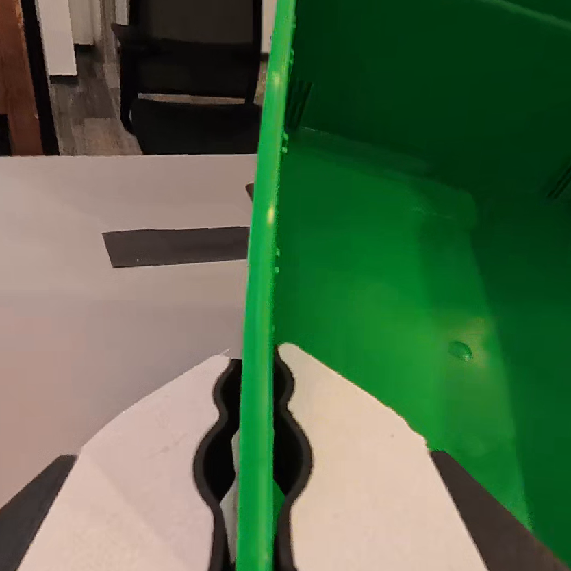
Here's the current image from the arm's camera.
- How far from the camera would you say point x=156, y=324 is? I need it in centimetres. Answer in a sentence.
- From the lens, point x=156, y=324 is about 35.3 cm away.
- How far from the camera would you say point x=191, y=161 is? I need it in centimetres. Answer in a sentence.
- From the lens, point x=191, y=161 is about 55.9 cm away.
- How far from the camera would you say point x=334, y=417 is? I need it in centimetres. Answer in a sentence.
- From the lens, point x=334, y=417 is about 9.9 cm away.
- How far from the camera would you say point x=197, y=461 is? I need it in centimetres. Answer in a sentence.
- From the lens, point x=197, y=461 is about 8.7 cm away.
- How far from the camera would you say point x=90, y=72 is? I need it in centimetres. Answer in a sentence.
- From the lens, point x=90, y=72 is about 394.8 cm away.
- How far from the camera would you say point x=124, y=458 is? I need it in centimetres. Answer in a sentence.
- From the lens, point x=124, y=458 is about 8.7 cm away.
